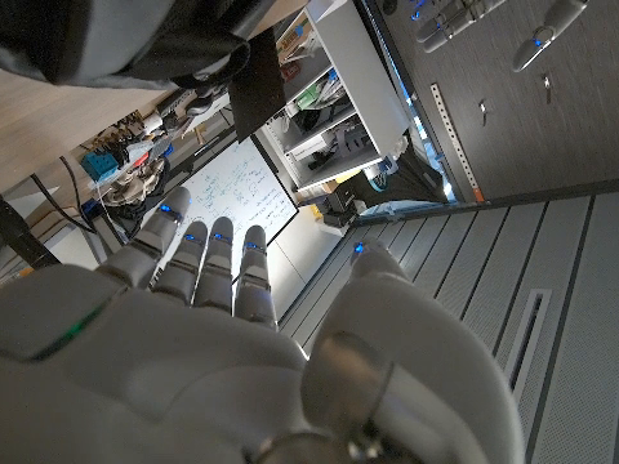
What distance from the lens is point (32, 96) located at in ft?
0.854

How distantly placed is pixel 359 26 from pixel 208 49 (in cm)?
216.6

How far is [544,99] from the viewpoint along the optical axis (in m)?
1.830

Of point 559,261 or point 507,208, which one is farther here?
point 507,208

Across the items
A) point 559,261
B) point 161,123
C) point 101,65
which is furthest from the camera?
point 559,261

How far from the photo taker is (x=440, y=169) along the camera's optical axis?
2424mm

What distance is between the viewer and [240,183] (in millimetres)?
2263

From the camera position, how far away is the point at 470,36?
1813mm

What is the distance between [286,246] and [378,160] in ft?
3.894

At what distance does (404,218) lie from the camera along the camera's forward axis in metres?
2.891

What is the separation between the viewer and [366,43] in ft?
6.588

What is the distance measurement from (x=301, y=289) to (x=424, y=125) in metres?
1.679

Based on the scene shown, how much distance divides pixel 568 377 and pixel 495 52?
157.1cm

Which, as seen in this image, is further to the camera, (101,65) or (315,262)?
(315,262)

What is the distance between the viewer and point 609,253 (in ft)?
5.431

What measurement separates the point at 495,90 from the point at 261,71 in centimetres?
173.1

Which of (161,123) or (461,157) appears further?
(461,157)

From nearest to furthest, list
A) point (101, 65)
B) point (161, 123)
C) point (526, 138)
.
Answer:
point (101, 65), point (161, 123), point (526, 138)

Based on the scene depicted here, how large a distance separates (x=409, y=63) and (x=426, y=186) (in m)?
0.898

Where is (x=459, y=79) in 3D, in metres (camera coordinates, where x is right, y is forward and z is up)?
(0.926, 1.972, 0.888)

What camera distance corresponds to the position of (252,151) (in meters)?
2.343

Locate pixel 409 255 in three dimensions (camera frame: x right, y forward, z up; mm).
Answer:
(782, 2427, -182)

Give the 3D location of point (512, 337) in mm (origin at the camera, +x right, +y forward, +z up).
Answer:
(991, 1560, -486)
